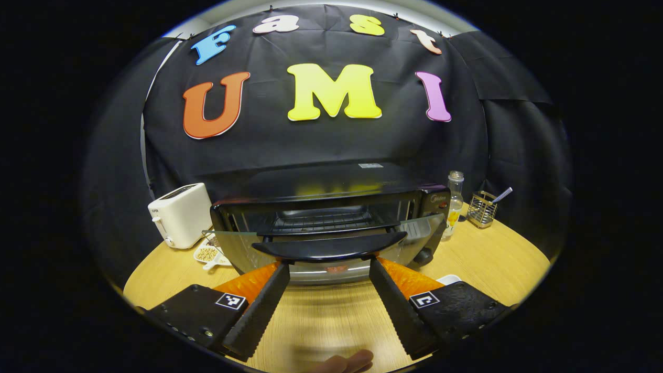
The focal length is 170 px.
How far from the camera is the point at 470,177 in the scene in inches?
26.75

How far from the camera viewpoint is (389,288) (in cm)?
8.4

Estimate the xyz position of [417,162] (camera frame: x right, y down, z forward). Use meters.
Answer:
(0.351, -0.113, 0.610)

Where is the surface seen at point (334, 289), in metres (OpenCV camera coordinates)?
(0.005, 0.204, 0.241)

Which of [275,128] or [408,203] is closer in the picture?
[408,203]

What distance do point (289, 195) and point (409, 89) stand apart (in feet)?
2.228

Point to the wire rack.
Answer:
(320, 221)

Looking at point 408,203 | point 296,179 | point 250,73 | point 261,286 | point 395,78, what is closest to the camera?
point 261,286

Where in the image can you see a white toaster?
[178,215]

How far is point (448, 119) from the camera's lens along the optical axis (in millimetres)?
576

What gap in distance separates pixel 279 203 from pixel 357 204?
8.9cm

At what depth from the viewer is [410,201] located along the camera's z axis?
0.685 feet

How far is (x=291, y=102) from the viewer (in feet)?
1.655

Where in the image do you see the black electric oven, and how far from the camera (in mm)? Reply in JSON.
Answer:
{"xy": [333, 200], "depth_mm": 184}

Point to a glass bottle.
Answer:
(454,205)

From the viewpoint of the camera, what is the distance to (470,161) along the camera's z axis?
655 millimetres

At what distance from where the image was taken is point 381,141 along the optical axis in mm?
572

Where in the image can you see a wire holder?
(482, 209)

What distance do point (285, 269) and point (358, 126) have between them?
55.4cm

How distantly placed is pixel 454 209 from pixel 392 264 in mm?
289

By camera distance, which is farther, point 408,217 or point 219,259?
point 219,259

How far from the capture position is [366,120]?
55.2 centimetres
